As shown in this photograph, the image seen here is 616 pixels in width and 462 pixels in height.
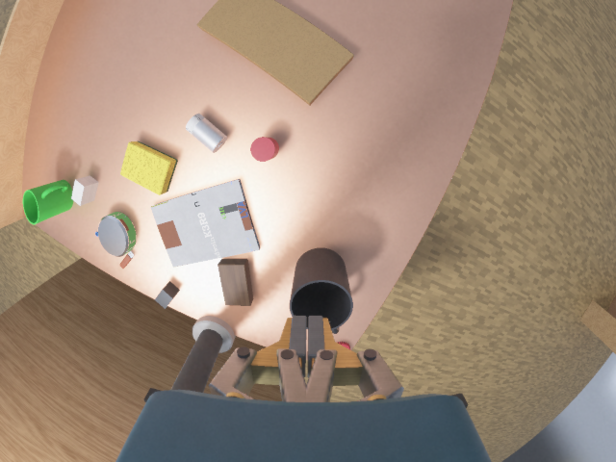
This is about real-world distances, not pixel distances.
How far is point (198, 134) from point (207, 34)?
7.00 inches

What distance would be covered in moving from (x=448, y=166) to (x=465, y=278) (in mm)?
1071

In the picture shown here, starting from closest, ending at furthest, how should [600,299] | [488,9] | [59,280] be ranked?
1. [488,9]
2. [59,280]
3. [600,299]

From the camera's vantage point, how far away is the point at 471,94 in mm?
352

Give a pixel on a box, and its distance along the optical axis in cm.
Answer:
[278,43], 32.0 cm

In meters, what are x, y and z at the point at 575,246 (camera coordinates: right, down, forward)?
(1.743, 0.104, 1.139)

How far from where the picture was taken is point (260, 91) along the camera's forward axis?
369mm

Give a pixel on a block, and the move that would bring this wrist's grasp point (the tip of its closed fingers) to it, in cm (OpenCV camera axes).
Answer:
(236, 282), offset (-12.3, 4.7, 33.6)

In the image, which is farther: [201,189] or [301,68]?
[201,189]

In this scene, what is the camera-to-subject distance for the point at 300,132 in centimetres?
38.9

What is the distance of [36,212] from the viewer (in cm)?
36.5

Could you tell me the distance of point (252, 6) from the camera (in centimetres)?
29.8

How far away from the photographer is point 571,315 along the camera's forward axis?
1320mm

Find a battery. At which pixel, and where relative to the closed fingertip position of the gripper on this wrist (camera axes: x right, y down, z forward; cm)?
(206, 133), offset (-14.9, -18.5, 25.0)

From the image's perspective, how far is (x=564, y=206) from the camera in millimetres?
1063

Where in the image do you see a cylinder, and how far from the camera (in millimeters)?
(264, 148), 359 millimeters

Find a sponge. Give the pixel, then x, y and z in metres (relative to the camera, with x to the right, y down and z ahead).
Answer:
[148, 167], at (-0.262, -0.104, 0.382)

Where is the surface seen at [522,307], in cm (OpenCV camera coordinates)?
(135.8, 48.5, 128.3)

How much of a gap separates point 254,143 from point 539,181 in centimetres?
146.4

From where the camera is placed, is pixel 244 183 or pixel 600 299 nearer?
pixel 244 183

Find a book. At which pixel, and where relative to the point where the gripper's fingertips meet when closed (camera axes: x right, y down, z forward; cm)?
(206,224), offset (-17.0, -5.2, 32.0)

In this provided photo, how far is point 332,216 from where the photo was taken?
1.410 ft

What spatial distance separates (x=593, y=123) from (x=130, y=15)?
2172mm
